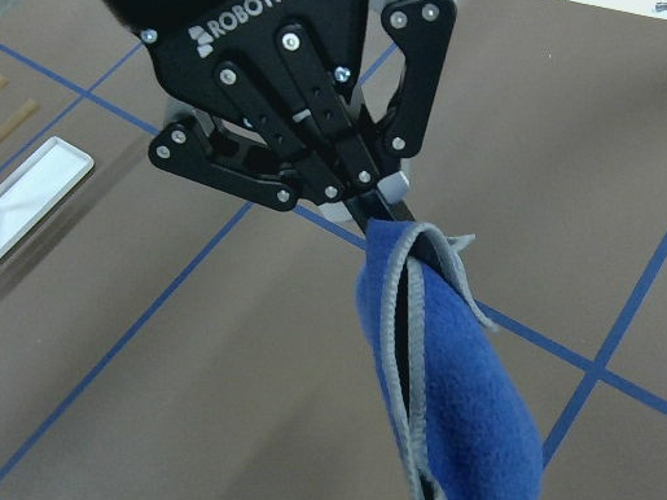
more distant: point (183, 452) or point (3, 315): Point (3, 315).
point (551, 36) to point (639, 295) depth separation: 0.19 m.
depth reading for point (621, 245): 0.52 m.
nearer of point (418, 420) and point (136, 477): Point (418, 420).
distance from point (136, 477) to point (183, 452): 0.05 m.
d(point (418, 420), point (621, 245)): 0.42 m.
